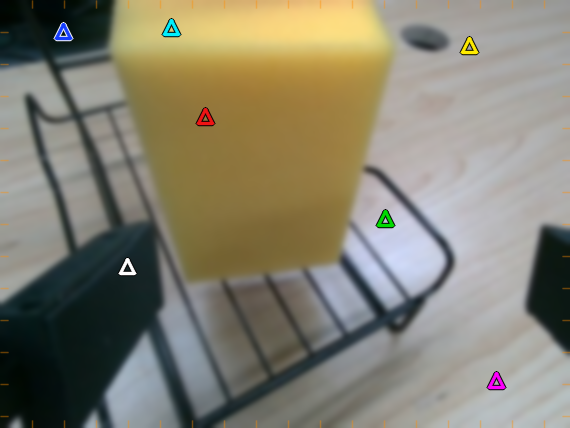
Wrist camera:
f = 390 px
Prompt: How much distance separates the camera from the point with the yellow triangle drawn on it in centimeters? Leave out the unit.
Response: 37.6

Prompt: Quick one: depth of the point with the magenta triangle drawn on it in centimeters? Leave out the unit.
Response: 18.4

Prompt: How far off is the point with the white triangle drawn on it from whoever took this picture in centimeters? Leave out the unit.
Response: 7.9

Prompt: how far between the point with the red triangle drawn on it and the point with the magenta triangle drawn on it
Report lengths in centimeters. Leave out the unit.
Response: 18.3

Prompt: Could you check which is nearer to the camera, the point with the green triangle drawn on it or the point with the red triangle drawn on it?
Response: point with the red triangle drawn on it

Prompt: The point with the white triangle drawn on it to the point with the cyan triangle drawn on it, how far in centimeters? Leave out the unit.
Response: 5.9

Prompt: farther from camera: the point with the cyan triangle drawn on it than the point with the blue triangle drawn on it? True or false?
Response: False.

